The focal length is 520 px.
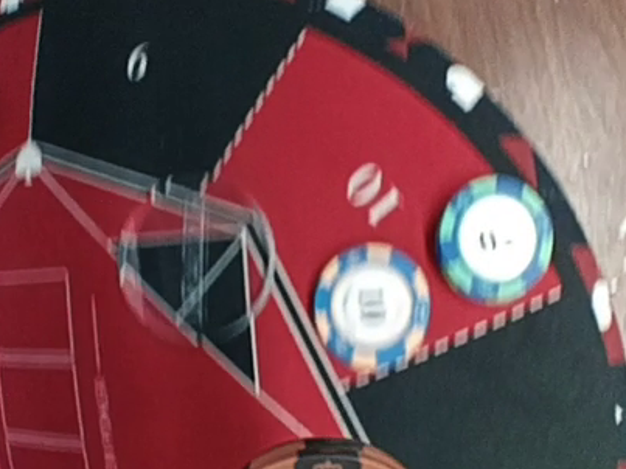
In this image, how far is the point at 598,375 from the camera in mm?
169

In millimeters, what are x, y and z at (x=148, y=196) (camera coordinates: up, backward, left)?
(15, -200, 65)

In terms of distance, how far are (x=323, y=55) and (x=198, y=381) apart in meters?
0.134

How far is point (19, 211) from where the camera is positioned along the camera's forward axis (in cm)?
20.9

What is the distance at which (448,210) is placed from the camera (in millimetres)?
175

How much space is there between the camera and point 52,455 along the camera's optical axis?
0.197m

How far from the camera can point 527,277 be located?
168mm

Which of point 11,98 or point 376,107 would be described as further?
point 11,98

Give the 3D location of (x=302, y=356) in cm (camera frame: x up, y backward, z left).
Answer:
(-4.4, -18.5, 0.4)

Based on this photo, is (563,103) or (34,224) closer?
(563,103)

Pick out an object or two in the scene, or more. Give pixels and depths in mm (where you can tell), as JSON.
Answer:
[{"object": "blue-and-orange chip", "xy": [373, 306], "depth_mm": 178}, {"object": "teal chip", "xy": [496, 236], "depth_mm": 170}, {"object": "clear button disc", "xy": [194, 270]}]

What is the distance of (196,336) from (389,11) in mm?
147

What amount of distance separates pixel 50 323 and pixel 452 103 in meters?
0.186

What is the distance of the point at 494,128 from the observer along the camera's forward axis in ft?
0.598

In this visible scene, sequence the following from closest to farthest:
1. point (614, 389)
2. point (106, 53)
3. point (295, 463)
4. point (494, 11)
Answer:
point (295, 463) → point (614, 389) → point (494, 11) → point (106, 53)

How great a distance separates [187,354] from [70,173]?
0.302ft

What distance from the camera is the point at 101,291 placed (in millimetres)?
199

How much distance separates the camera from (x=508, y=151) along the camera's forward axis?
18.1 cm
